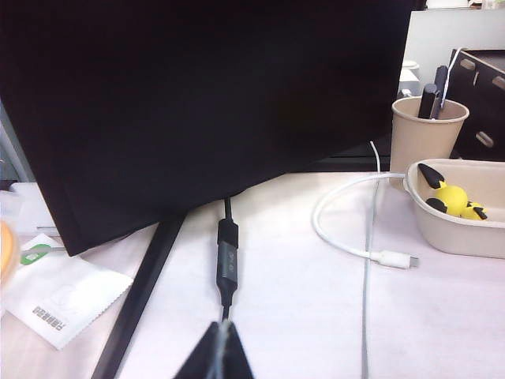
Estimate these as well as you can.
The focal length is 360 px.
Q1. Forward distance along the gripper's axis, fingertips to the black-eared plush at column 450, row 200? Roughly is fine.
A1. I'd say 23 centimeters.

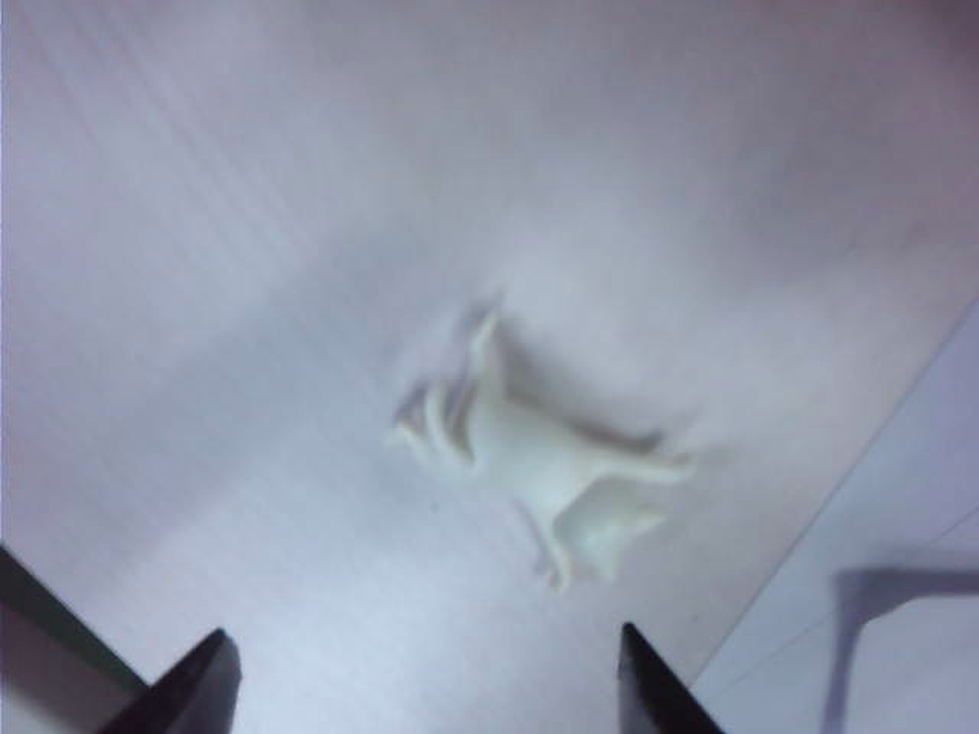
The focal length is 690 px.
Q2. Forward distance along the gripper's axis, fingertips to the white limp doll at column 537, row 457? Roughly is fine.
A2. I'd say 6 centimeters.

